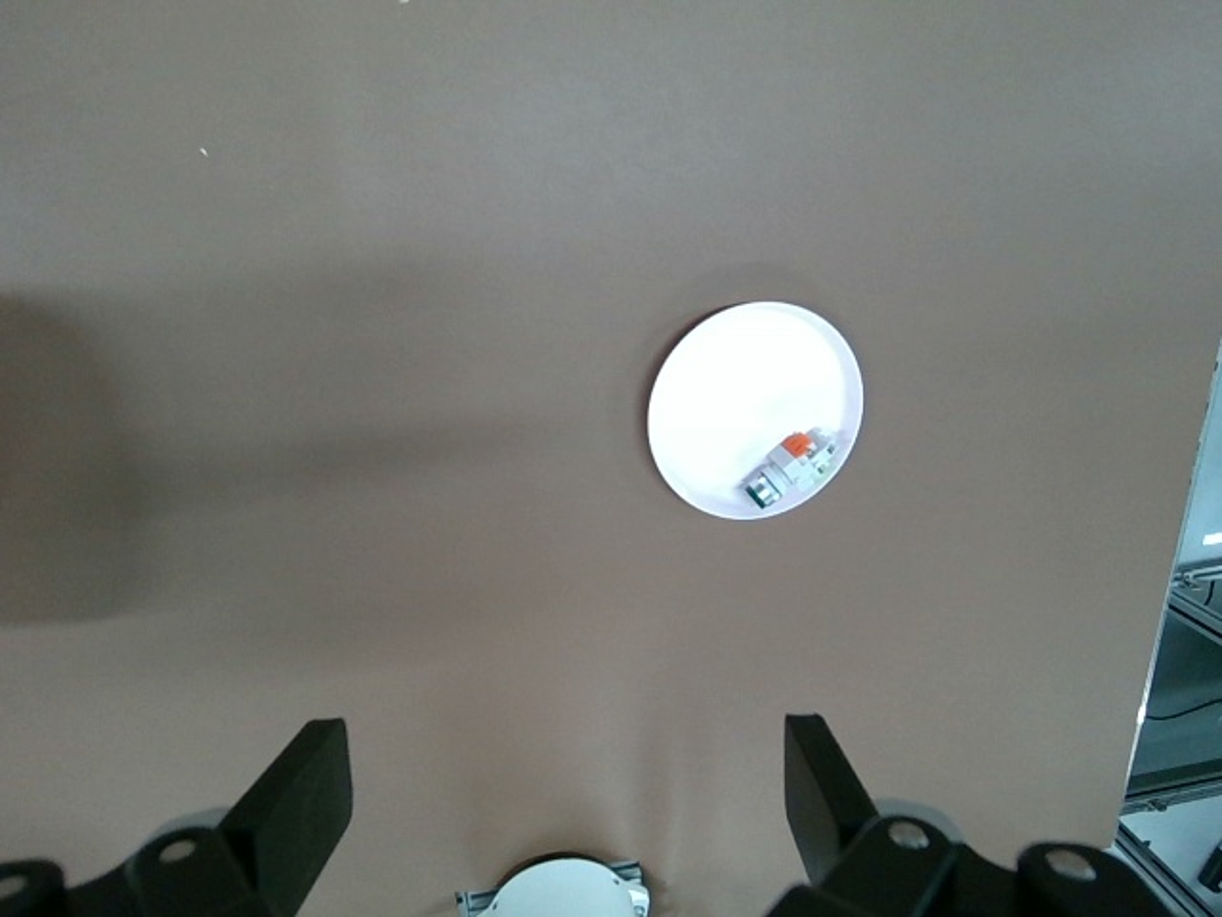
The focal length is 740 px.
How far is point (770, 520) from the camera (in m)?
0.662
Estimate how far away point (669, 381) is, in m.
0.594
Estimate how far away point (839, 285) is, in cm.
60.1
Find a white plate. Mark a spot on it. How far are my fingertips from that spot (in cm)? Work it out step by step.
Where the fingertips would meet: pixel (566, 730), depth ≈ 16.4 cm
White plate: pixel (760, 373), depth ≈ 61.0 cm
Forward = object depth − fingertip depth = 61.0 − 16.4 = 44.6 cm
Right of the fingertips ≈ 13.1 cm
Down from the fingertips ≈ -13.2 cm
Total distance = √(forward² + right² + down²) = √(44.6² + 13.1² + (-13.2)²) = 48.3 cm
